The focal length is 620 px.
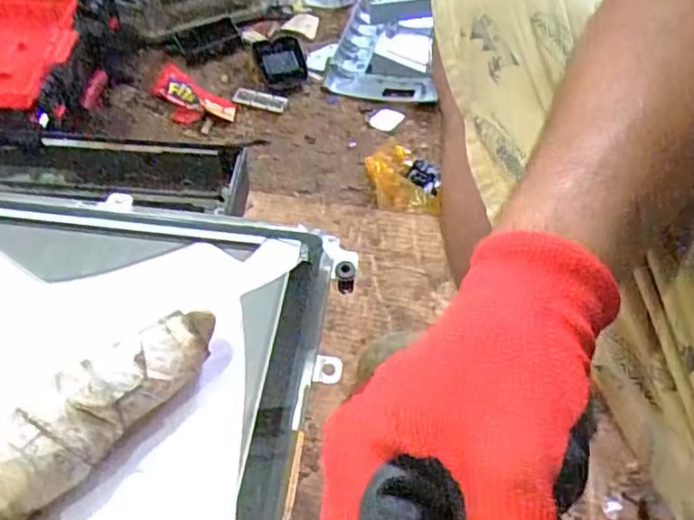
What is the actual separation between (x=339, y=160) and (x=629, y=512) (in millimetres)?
576

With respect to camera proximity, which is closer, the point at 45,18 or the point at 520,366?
the point at 520,366

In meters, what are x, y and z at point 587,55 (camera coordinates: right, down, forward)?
(0.108, -0.092, 0.277)

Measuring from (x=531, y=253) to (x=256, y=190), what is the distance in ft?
2.261

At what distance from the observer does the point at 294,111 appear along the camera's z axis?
99.2 centimetres

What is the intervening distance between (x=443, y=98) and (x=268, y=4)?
0.808 meters

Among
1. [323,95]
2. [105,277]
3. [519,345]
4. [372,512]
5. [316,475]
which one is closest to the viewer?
[372,512]

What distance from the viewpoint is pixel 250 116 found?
3.231ft

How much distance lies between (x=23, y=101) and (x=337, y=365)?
63.7 cm

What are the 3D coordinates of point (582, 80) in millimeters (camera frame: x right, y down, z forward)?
(104, -79, 272)

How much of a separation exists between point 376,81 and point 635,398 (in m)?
0.773

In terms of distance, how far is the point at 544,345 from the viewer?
200mm

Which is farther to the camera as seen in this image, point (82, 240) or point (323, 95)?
point (323, 95)

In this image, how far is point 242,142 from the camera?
96.1 centimetres

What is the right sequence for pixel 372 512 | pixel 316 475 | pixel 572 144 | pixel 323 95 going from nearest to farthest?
pixel 372 512
pixel 572 144
pixel 316 475
pixel 323 95

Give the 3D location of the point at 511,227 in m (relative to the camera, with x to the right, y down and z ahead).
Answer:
(0.062, -0.012, 0.231)

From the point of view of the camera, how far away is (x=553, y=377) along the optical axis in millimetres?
193

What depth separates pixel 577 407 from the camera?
0.185 metres

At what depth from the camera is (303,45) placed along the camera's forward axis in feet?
3.488

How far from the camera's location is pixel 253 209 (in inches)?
33.44

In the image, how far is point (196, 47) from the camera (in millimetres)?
1039

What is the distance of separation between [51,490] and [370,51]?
0.906 meters

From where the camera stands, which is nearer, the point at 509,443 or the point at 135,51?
the point at 509,443
